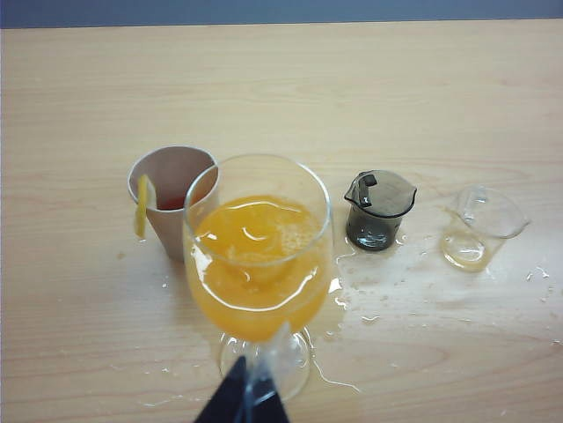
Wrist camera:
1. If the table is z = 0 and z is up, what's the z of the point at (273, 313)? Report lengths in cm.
15.7
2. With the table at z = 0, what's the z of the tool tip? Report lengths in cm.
23.5
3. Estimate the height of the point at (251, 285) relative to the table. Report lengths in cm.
16.7
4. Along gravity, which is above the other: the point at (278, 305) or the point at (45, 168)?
point at (278, 305)
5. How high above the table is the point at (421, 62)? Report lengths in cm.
0.0
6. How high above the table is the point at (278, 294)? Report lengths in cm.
16.3
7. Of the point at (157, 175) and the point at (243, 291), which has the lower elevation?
point at (157, 175)
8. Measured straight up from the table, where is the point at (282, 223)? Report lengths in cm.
16.8
